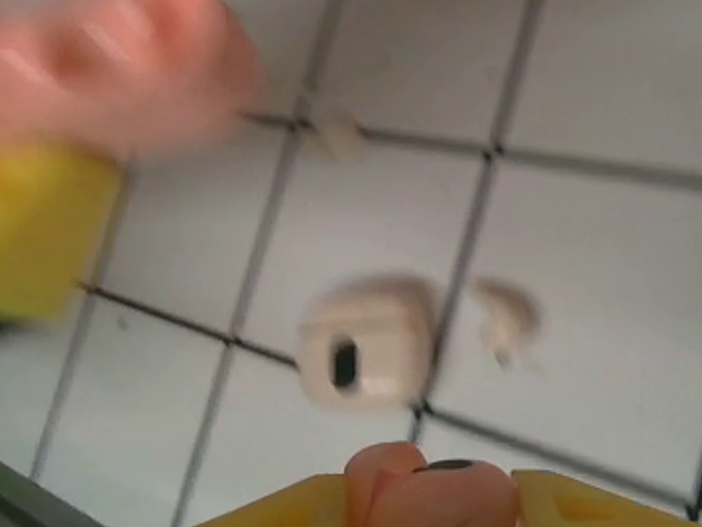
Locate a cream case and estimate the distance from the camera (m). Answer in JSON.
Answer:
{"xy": [368, 337], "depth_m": 0.280}

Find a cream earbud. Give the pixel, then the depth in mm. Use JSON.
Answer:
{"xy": [502, 315], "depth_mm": 274}

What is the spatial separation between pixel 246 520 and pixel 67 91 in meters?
0.075

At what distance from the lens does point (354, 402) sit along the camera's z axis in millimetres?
283

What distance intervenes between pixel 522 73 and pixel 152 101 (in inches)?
7.78

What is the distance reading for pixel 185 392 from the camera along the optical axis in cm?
35.5

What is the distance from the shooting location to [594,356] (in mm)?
255

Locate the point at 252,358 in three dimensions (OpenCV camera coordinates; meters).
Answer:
(-0.041, 0.040, 0.338)

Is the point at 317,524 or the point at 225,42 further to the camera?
the point at 225,42

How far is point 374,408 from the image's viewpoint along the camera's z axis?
284mm

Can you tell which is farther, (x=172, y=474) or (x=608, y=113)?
(x=172, y=474)

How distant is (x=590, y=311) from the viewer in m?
0.259

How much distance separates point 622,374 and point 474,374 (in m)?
0.053

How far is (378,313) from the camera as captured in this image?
284mm

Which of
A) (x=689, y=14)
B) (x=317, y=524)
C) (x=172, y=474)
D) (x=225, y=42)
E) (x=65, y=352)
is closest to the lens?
(x=317, y=524)

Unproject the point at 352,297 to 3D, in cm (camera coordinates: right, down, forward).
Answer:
(0.1, 1.3, 29.7)

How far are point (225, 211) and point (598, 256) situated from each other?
17.8 centimetres

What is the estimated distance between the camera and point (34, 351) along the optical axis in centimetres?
42.1

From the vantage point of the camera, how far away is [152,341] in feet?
1.226
